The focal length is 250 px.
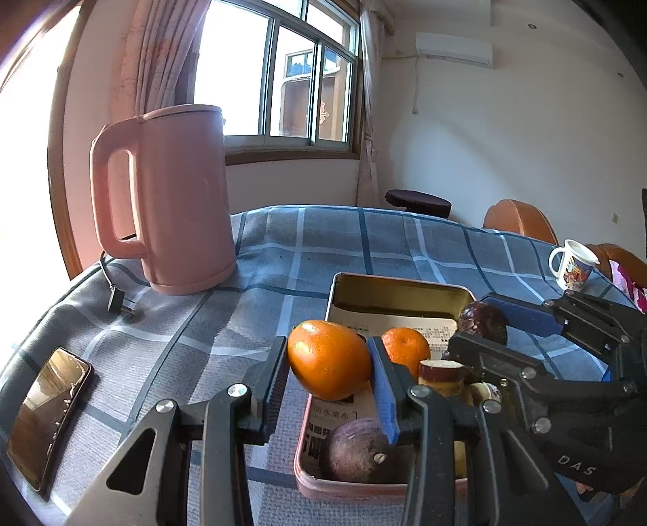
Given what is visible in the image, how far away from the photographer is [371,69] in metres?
1.675

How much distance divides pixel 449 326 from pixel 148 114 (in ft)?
1.342

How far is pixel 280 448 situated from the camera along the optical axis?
13.3 centimetres

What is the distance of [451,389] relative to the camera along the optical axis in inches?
5.49

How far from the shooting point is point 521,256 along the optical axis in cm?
40.6

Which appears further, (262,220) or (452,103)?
(452,103)

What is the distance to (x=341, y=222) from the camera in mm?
409

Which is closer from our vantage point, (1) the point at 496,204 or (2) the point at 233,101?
(2) the point at 233,101

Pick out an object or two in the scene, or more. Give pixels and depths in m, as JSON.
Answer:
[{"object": "mandarin", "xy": [328, 359], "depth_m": 0.097}]

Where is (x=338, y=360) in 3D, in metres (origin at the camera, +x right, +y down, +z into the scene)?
(0.005, 0.033, 0.097)

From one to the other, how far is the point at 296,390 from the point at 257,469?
0.236ft

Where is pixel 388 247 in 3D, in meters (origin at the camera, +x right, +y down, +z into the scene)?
(0.101, -0.051, 0.389)

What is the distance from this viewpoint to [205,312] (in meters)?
0.247

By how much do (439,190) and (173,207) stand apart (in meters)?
2.598

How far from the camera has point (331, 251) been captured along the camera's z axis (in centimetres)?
37.7

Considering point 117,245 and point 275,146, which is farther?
point 275,146

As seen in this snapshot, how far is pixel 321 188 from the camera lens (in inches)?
74.03

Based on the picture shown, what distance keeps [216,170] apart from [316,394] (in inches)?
11.10
